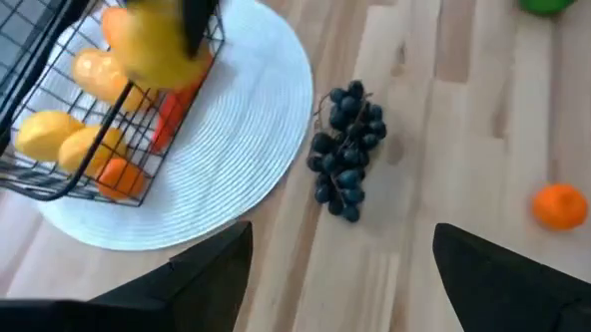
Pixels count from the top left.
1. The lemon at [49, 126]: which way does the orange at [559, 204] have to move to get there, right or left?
left
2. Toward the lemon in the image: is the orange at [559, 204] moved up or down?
up
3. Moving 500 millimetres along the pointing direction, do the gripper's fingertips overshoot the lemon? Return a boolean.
true
